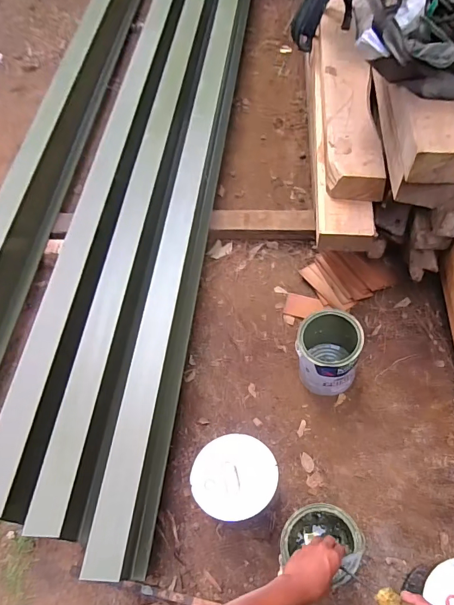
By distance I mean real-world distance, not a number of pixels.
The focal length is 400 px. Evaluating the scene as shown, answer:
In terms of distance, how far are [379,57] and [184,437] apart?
0.979 metres

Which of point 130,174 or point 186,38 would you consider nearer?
point 130,174

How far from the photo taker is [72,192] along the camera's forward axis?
1.639 m

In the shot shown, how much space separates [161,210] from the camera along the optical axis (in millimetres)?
1302

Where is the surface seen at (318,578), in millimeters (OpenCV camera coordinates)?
(139, 428, 524)

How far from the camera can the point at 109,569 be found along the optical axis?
0.689 meters

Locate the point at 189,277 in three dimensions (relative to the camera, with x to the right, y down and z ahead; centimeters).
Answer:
(-9.4, -5.2, 123.6)

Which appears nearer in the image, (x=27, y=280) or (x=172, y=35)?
(x=27, y=280)

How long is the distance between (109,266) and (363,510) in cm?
91.5

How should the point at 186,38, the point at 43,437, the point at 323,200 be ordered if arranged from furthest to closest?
the point at 186,38
the point at 323,200
the point at 43,437

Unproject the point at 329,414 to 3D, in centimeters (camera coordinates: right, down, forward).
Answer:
(28.5, 31.1, 103.3)

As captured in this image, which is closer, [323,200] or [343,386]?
[343,386]

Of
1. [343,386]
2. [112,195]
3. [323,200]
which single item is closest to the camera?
[343,386]

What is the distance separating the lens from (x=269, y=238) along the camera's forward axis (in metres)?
1.410

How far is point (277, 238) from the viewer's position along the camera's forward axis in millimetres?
1411

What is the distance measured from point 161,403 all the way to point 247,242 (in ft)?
2.141

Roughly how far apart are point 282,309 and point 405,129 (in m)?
0.561

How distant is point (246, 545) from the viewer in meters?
0.867

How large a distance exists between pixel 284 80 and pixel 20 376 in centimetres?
165.4

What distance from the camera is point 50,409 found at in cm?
93.3

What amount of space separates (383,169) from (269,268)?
44.7 centimetres

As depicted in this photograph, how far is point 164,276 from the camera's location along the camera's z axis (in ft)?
3.647

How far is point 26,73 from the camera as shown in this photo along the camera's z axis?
221.0 cm
